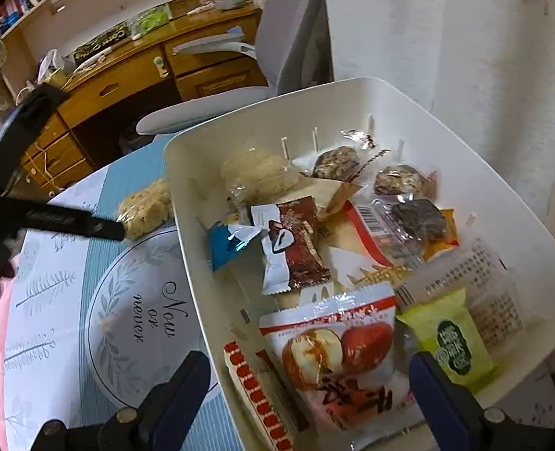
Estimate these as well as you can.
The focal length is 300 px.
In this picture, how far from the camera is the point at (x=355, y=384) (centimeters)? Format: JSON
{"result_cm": 14.6}
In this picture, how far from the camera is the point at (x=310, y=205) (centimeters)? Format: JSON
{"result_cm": 24.6}
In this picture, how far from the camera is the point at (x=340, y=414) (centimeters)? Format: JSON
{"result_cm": 13.6}
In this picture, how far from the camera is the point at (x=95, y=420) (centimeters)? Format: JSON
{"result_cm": 20.3}
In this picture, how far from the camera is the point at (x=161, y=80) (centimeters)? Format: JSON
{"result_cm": 94.0}
